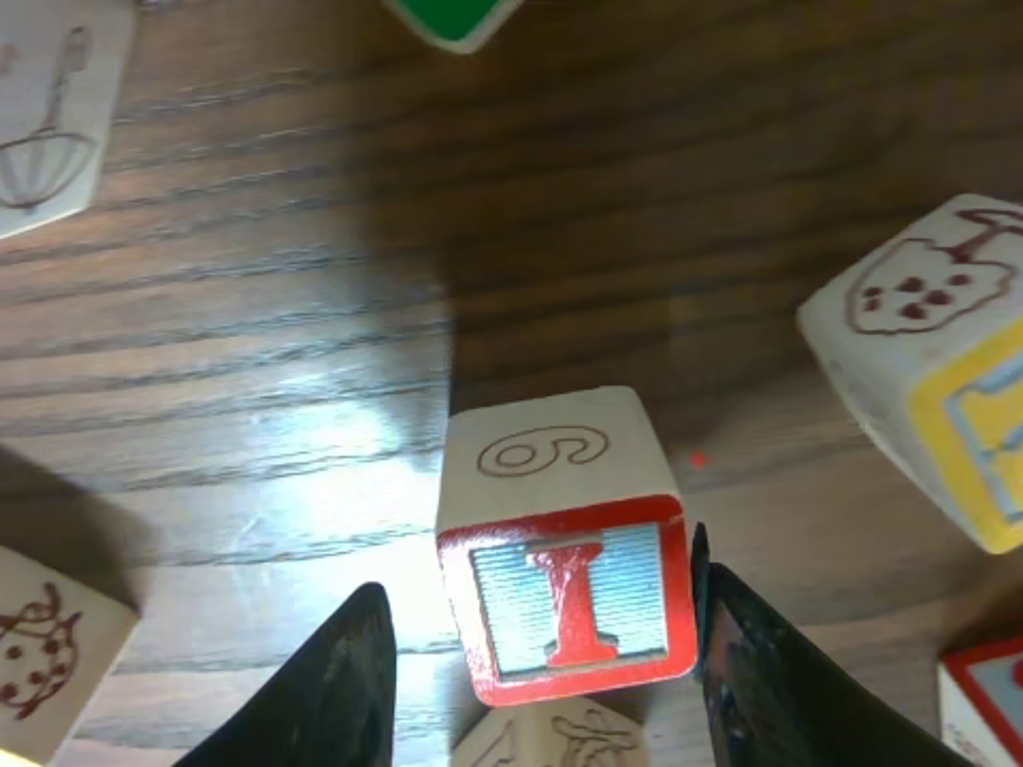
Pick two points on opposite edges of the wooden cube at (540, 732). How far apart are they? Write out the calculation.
Real size ≈ 3.3 cm
Endpoints: (469, 732), (640, 732)
Size in pixels = 640 − 469 = 171 px
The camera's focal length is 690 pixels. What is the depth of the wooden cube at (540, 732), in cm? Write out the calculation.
Depth = focal length × real size ÷ size in pixels = 690 × 3.3 ÷ 171 = 13.3 cm
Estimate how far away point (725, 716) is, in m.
0.084
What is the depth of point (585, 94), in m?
0.092
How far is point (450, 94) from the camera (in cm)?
9.1
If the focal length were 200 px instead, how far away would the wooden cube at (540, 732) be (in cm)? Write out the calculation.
Depth = focal length × real size ÷ size in pixels = 200 × 3.3 ÷ 171 = 3.9 cm
